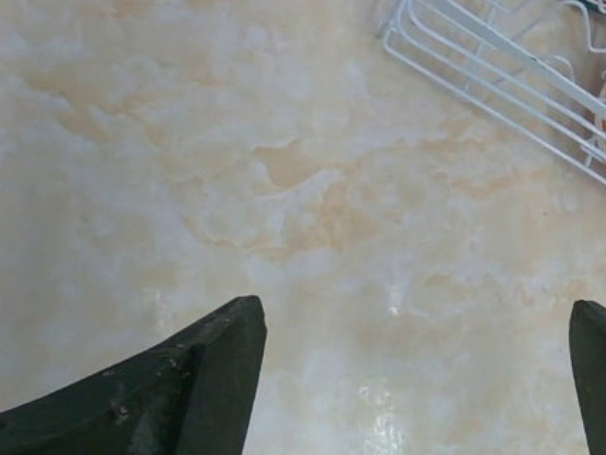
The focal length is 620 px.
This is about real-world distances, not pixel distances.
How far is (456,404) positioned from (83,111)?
284 millimetres

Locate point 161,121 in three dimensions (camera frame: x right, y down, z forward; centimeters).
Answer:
(-7.7, -5.9, 36.7)

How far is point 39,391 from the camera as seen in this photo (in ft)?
1.100

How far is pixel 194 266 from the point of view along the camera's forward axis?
0.361m

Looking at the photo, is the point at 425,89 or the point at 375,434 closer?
the point at 375,434

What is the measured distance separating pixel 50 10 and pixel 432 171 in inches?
9.45

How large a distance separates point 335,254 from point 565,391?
0.653 feet

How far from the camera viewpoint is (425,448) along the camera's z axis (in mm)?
386

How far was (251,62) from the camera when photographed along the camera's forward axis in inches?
15.17

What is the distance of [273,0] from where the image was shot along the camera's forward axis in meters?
0.393

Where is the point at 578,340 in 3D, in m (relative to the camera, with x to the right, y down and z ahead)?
(0.063, 0.026, 0.133)

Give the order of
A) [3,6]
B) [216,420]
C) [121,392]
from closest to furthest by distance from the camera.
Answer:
[121,392], [216,420], [3,6]

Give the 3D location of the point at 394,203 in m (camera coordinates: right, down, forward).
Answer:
(0.060, -0.016, 0.399)

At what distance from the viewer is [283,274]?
37.4 cm

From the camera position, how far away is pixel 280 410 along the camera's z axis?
0.365 meters

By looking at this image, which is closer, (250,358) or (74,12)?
(250,358)

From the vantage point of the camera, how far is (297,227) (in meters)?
0.380

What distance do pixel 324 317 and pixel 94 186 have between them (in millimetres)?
147

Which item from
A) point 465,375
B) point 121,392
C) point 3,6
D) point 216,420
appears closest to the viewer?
point 121,392

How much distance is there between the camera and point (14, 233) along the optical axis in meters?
0.341

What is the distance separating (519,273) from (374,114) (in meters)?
0.151

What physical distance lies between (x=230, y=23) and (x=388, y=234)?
16.1 centimetres

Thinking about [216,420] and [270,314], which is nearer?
[216,420]
